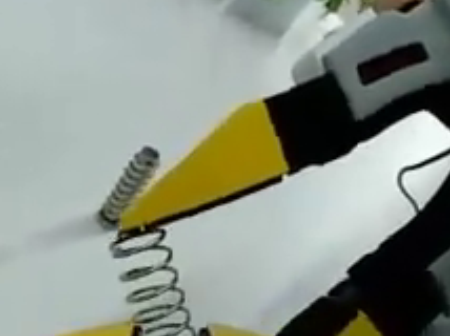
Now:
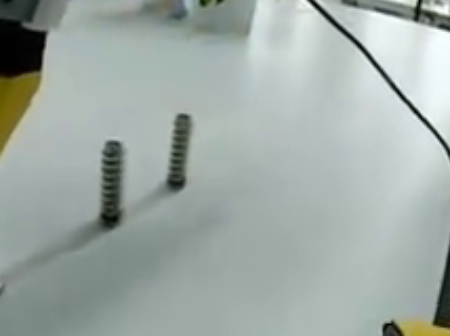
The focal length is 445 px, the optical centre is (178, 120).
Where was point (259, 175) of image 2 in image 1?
[261, 217]
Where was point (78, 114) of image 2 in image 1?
[100, 68]
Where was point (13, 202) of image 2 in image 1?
[8, 158]
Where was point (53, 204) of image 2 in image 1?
[51, 177]
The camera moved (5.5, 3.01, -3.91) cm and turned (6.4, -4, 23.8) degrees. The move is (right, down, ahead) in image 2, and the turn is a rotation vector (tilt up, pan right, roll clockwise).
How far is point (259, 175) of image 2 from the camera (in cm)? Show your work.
In image 1: (261, 217)
Lens distortion: small
Without the rotation = (261, 217) rotated by (-6.4, 4, -23.8) degrees = (340, 221)
Disparity in x = 340 - 259 = 81 px
Pixels from centre = 340 - 178 = 162 px
Depth = (focal length * move right - pixels from centre * move ahead) / disparity = (445 * 5.5 - 162 * (-3.91)) / 81 = (2447.5 - (-633.42)) / 81 = 3080.92 / 81 = 38.0 cm
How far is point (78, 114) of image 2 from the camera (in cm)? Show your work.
In image 1: (100, 68)
Lens distortion: small
Without the rotation = (100, 68) rotated by (-6.4, 4, -23.8) degrees = (127, 146)
Disparity in x = 127 - 78 = 49 px
Pixels from centre = 127 - 178 = -51 px
Depth = (focal length * move right - pixels from centre * move ahead) / disparity = (445 * 5.5 - (-51) * (-3.91)) / 49 = (2447.5 - 199.41) / 49 = 2248.09 / 49 = 45.9 cm
